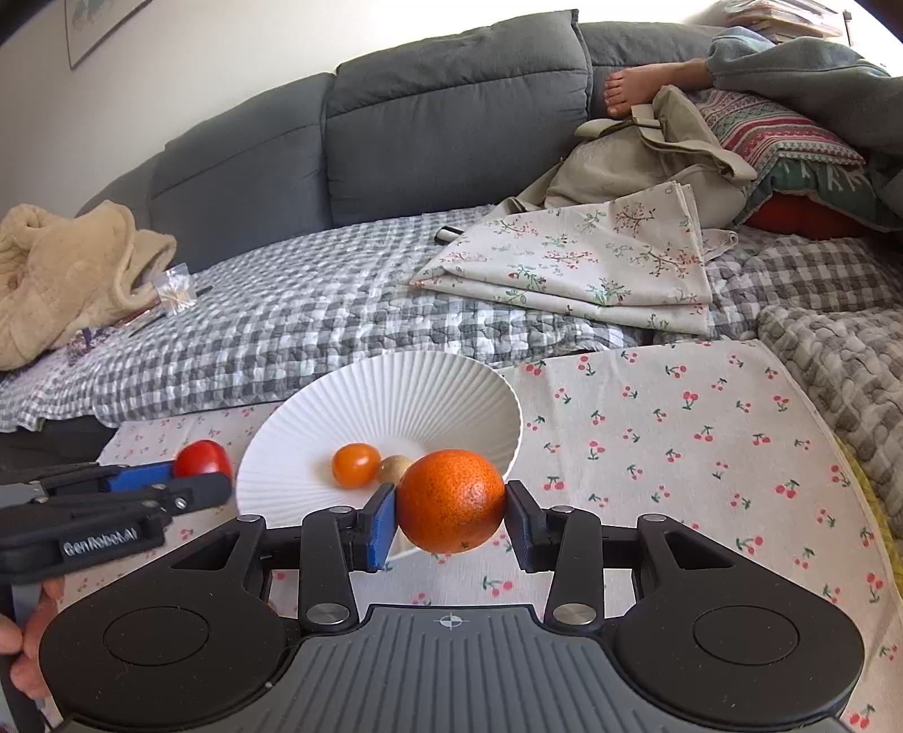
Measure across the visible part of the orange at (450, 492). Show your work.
Physical span ≈ 3.4 cm
Opposite edges: (450, 449), (450, 555)
Span in the image = 555 - 449 = 106 px
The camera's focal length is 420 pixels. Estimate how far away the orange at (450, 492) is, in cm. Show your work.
Distance from the camera = focal length × physical span / span in the image = 420 × 3.4 / 106 = 13.5 cm
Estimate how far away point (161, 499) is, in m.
0.15
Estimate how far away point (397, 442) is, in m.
0.34
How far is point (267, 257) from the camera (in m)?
0.79
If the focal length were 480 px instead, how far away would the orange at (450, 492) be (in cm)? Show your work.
Distance from the camera = focal length × physical span / span in the image = 480 × 3.4 / 106 = 15.4 cm
